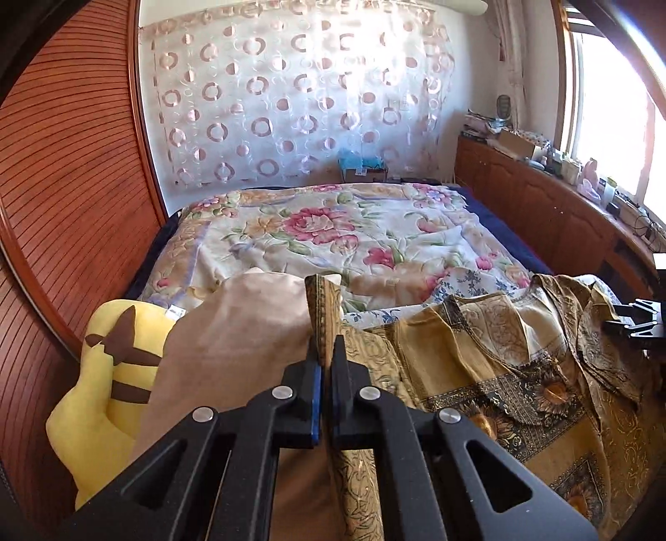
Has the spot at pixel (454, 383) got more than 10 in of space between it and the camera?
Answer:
No
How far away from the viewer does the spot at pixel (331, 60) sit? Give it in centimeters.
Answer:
121.3 cm
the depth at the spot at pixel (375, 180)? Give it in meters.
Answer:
1.558 m
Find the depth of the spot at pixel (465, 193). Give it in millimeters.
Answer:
1191 mm
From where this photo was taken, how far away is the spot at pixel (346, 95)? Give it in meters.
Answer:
1.395 m
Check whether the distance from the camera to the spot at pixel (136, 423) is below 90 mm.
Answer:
No
